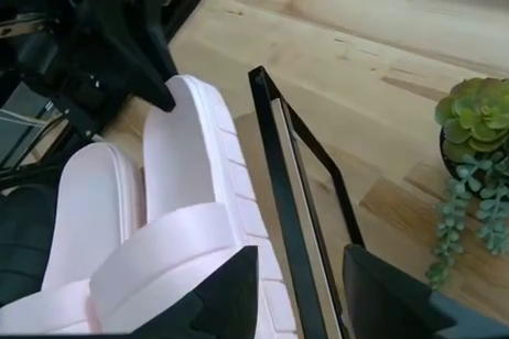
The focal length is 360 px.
How far left or right should I steer the arm to line up with the strap-up pink slide near (126, 268)? In centimeters, please. Use a full sentence. The horizontal offset in the image from the tool tip to the strap-up pink slide near (126, 268) is 8.4cm to the left.
Shift the hand to face the black frame bar near (266, 91): how much over and up or down? In centimeters, please. Use a full sentence. The gripper is lined up with the black frame bar near (266, 91) once it moves 1.4cm to the left and 4.0cm up.
To aim the TCP right at the strap-up pink slide near (126, 268), is that up or down in the image? Use a full sentence. Pointing the TCP at the strap-up pink slide near (126, 268) means moving it in the image down.
Work out how far the strap-up pink slide near (126, 268) is from the camera's viewpoint. In centimeters, please. Use a full sentence. Seen from the camera, the strap-up pink slide near (126, 268) lies at a depth of 18.0cm.
